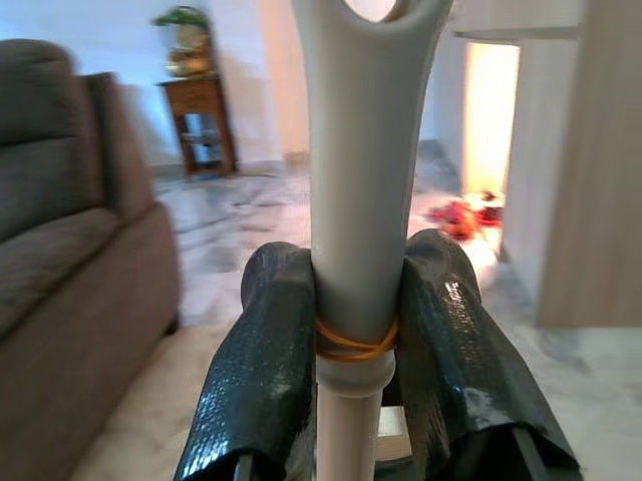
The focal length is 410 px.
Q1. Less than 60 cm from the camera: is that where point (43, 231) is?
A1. No

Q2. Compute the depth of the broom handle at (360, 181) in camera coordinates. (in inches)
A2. 2.8 in

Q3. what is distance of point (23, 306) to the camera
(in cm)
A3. 81.8 cm

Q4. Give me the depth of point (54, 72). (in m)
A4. 0.932 m

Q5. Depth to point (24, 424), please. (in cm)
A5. 81.2 cm

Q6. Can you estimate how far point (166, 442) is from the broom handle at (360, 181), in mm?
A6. 1126 mm

